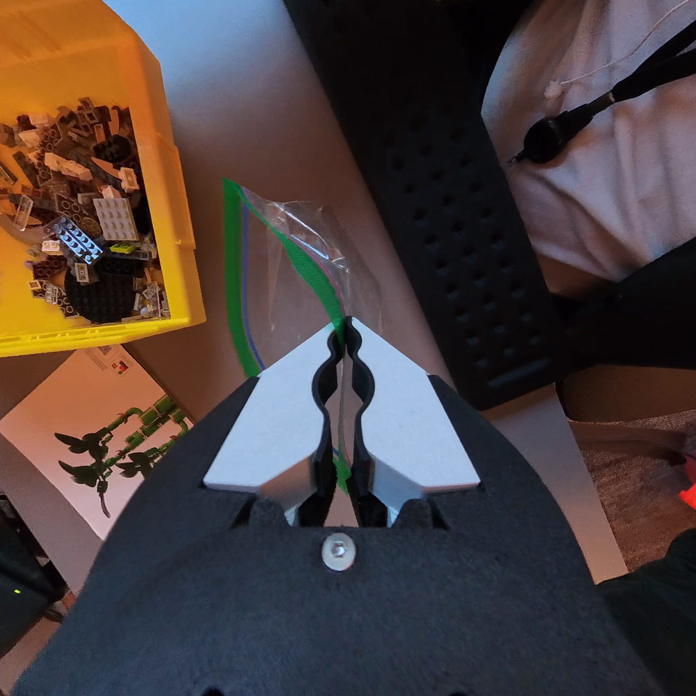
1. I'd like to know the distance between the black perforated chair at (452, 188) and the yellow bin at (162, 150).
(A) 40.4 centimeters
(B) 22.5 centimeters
(B) 22.5 centimeters
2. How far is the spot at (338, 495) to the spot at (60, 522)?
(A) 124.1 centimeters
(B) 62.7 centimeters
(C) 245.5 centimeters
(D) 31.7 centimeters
(D) 31.7 centimeters
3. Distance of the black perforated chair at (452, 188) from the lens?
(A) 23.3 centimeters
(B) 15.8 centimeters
(A) 23.3 centimeters
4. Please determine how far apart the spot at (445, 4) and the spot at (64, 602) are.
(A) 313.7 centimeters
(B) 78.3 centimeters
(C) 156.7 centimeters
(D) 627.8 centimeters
(B) 78.3 centimeters
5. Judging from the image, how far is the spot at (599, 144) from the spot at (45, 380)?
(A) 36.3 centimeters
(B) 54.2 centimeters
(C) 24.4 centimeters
(B) 54.2 centimeters
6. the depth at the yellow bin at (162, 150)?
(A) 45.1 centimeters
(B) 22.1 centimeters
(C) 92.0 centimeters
(B) 22.1 centimeters
